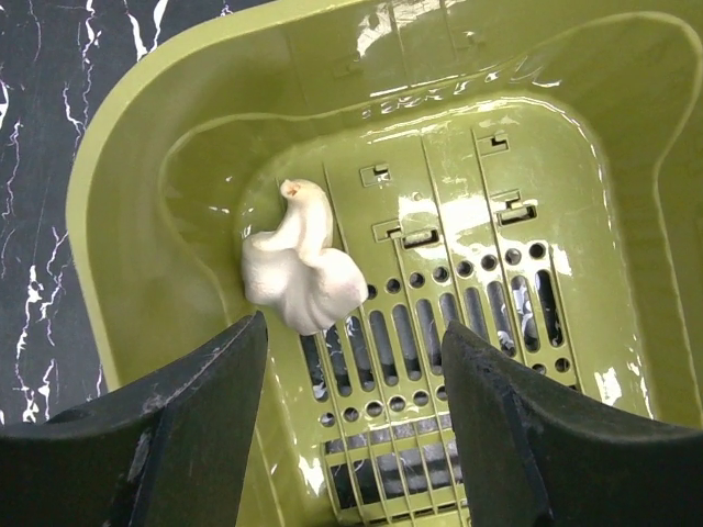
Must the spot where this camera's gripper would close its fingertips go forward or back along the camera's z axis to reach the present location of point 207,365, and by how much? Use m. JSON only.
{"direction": "back", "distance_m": 0.047}

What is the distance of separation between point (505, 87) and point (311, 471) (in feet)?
0.888

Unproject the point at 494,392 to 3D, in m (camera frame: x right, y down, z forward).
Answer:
(0.027, 0.025, 0.090)

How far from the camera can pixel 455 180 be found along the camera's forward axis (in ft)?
0.972

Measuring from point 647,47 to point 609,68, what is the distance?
27 millimetres

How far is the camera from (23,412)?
0.349 m

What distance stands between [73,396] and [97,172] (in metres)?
0.252

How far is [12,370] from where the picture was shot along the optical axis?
348 mm

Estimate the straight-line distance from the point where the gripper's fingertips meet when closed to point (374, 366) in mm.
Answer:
168

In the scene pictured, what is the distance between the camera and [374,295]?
31.0 cm

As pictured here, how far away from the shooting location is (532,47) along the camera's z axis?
227 millimetres

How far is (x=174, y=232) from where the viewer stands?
224mm

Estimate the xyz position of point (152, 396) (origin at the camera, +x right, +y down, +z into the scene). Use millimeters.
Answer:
(-36, 24, 85)

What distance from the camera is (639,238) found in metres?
0.276

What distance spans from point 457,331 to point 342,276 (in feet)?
0.467

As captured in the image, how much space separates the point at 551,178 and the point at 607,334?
0.106m

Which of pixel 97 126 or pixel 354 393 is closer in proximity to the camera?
pixel 97 126

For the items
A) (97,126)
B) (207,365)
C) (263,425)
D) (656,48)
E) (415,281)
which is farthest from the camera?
(415,281)

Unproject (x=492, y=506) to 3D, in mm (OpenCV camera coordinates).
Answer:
(28, 48, 92)

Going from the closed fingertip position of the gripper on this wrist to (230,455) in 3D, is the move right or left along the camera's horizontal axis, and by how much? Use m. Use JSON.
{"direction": "left", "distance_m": 0.029}

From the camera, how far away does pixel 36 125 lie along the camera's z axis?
0.336 meters

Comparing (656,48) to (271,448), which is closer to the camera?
(656,48)

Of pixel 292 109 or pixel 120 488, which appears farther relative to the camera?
pixel 292 109

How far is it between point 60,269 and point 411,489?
0.949 feet

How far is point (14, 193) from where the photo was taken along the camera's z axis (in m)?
0.340

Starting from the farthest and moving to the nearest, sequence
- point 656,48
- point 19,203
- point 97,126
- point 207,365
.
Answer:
point 19,203, point 656,48, point 97,126, point 207,365

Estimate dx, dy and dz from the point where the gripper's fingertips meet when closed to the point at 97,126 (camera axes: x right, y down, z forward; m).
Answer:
(-0.086, -0.066, 0.012)
